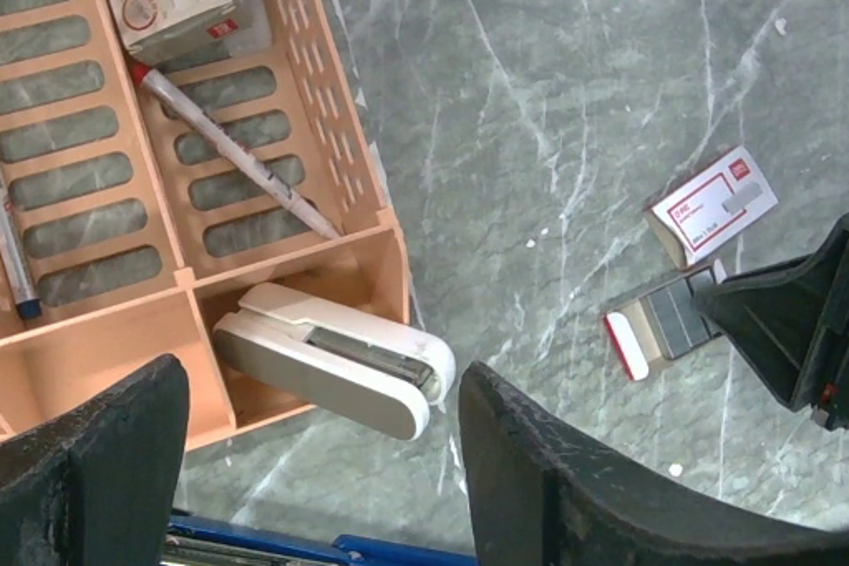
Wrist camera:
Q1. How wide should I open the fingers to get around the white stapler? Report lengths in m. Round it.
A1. Close to 0.04 meters.

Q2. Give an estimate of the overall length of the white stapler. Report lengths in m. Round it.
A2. Estimated 0.10 meters.

